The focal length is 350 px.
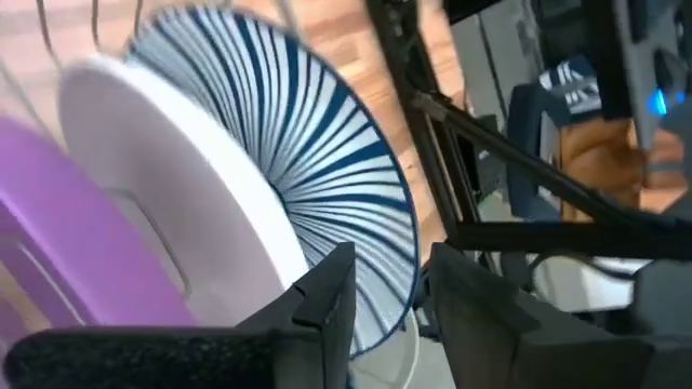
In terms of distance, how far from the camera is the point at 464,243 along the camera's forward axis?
21.02 inches

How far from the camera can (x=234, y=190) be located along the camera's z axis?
118 millimetres

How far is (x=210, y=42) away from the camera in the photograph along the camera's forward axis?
0.152 m

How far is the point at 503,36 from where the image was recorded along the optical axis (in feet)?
8.210

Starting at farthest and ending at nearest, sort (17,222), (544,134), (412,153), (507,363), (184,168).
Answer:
(544,134) > (412,153) > (184,168) > (17,222) > (507,363)

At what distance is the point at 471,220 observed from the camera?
567mm

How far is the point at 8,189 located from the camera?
8.5cm

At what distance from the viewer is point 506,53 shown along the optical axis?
99.28 inches

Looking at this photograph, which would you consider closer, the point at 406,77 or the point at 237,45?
the point at 237,45

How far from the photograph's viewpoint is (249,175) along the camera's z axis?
12.5 cm

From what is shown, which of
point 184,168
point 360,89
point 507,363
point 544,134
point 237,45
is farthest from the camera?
point 544,134

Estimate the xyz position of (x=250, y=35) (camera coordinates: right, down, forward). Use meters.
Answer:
(-0.042, -0.068, 0.146)

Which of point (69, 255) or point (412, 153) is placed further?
point (412, 153)

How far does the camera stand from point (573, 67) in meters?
2.529

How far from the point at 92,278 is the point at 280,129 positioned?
90 millimetres

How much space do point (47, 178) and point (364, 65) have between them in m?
0.404

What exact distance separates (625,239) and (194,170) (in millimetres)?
439

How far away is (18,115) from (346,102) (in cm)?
22.7

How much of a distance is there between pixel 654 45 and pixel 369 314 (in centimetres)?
84.0

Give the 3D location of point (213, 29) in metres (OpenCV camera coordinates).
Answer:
(-0.059, -0.073, 0.150)

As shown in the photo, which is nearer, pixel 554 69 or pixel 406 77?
pixel 406 77

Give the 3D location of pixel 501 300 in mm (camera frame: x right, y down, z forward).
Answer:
(29, 20, 67)

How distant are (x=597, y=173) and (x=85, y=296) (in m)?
1.461
